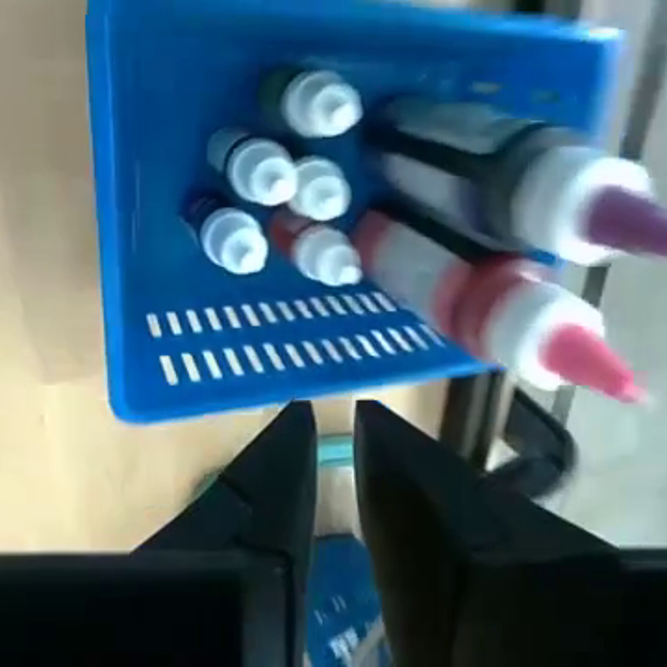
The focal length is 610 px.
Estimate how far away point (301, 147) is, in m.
0.212
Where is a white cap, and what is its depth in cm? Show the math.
Position in the image: (319, 202)
Endpoints: (316, 220), (327, 160)
Apparent span = √((327 − 316)² + (220 − 160)²) = 61 px
Actual span ≈ 1.8 cm
Distance from the camera = focal length × actual span ÷ apparent span = 610 × 1.8 ÷ 61 = 18.0 cm
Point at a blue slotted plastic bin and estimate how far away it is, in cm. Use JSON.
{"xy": [225, 341], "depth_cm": 20.6}
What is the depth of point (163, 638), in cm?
3.6
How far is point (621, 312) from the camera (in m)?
1.707
